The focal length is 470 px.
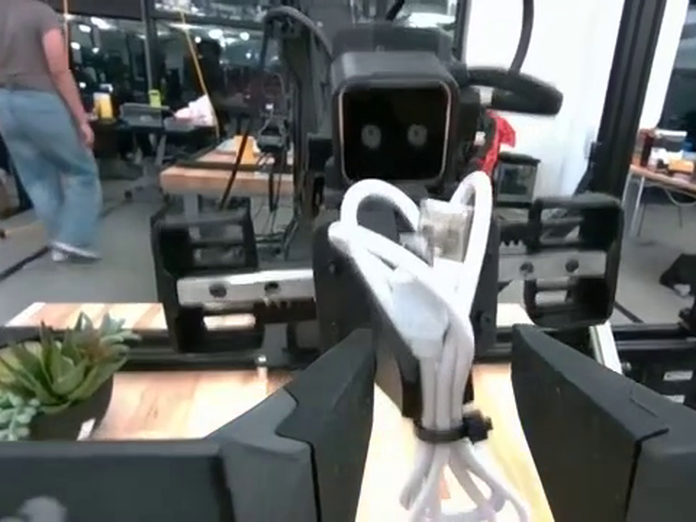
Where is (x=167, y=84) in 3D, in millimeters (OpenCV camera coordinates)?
(-1399, -1381, 3846)

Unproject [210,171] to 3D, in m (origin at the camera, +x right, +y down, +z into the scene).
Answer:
(-0.487, -0.321, 1.757)

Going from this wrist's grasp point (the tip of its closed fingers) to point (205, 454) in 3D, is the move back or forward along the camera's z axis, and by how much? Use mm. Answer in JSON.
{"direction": "back", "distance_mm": 71}

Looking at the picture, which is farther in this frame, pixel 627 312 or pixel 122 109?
pixel 122 109

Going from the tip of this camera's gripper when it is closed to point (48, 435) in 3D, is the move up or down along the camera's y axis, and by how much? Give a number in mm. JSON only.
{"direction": "down", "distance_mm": 129}

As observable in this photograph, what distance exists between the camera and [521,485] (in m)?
0.418

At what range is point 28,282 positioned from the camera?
2.659m

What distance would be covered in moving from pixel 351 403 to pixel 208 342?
0.128 m

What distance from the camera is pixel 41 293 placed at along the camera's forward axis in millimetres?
2539

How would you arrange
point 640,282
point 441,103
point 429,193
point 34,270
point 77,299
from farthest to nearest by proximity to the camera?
1. point 640,282
2. point 34,270
3. point 77,299
4. point 429,193
5. point 441,103

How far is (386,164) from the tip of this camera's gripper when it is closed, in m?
0.100

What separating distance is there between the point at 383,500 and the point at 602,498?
379mm

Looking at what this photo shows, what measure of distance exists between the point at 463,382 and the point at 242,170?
179.0cm

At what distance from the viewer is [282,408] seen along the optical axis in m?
0.068

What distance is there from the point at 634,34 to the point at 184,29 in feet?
12.858

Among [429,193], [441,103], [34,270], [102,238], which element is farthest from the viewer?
[102,238]

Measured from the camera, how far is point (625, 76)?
1.658 ft

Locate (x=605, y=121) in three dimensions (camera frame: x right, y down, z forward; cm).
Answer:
(30.7, -16.7, 53.0)

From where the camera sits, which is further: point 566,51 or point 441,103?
point 566,51

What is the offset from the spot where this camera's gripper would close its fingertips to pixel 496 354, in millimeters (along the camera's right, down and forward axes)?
(180, 107, 510)

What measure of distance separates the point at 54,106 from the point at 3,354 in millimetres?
2658

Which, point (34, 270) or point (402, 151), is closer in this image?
point (402, 151)

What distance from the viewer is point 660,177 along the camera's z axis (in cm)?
310.2

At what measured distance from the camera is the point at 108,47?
12.008 feet

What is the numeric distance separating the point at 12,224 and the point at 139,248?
1.032 m

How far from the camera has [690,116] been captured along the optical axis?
13.349 feet

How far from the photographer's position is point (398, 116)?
177 millimetres
